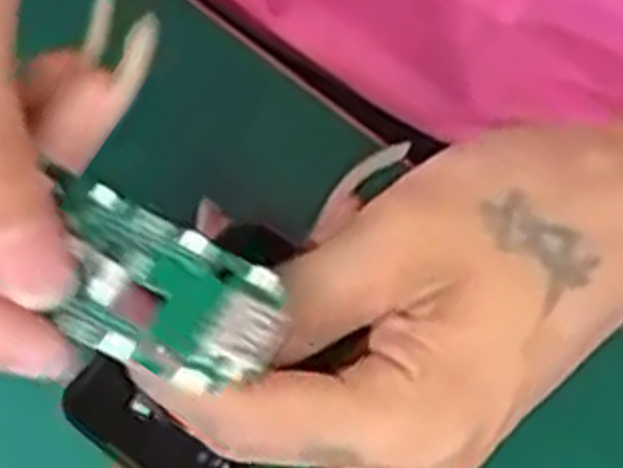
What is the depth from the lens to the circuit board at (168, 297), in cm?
23.1
